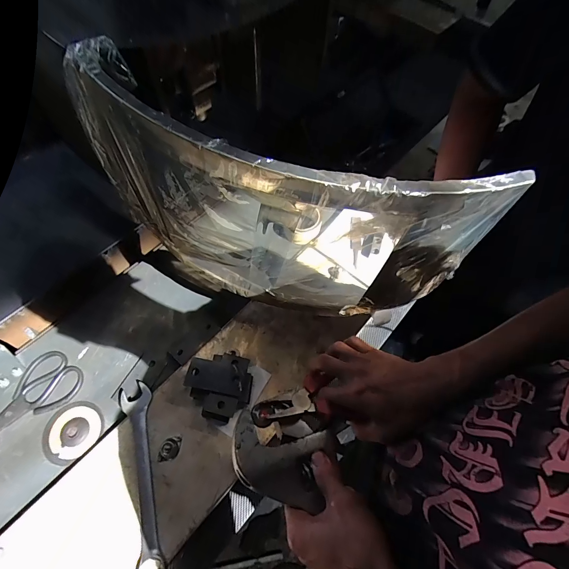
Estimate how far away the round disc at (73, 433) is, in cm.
56.3
